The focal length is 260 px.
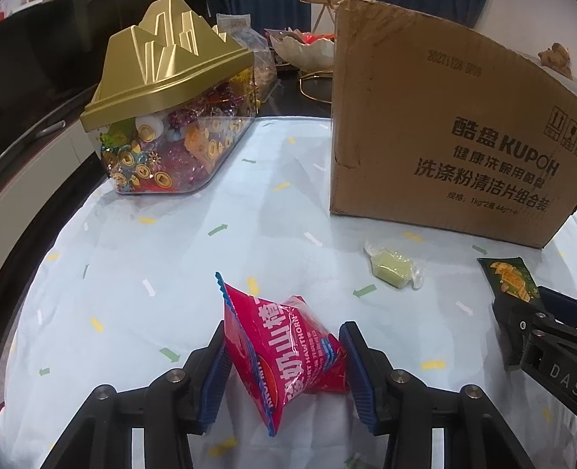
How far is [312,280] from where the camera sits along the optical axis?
15.1cm

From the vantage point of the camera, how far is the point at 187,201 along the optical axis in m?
0.208

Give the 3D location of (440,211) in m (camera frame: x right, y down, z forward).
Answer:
(0.111, -0.019, 0.167)

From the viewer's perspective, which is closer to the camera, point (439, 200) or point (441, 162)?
point (441, 162)

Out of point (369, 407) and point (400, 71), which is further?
point (400, 71)

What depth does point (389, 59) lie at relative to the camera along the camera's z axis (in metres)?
0.101

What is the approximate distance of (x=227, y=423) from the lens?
9.4 cm

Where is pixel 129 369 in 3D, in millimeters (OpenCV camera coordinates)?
(-89, 72, 110)

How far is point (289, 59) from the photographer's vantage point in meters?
0.367

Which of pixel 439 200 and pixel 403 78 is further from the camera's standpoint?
pixel 439 200

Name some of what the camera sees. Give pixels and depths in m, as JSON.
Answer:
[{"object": "red hawthorn snack packet", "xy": [290, 354], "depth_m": 0.074}, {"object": "wrapped green sweet", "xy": [391, 266], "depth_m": 0.147}, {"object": "gold lid", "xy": [170, 70], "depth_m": 0.151}]

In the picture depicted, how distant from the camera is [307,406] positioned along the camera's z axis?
101mm

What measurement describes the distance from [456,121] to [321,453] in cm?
18.4

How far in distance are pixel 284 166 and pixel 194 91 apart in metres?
0.109

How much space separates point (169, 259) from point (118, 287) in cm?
4.3

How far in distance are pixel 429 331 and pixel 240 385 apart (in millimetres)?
107

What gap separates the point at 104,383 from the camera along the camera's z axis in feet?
0.332

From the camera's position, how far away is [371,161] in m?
0.149
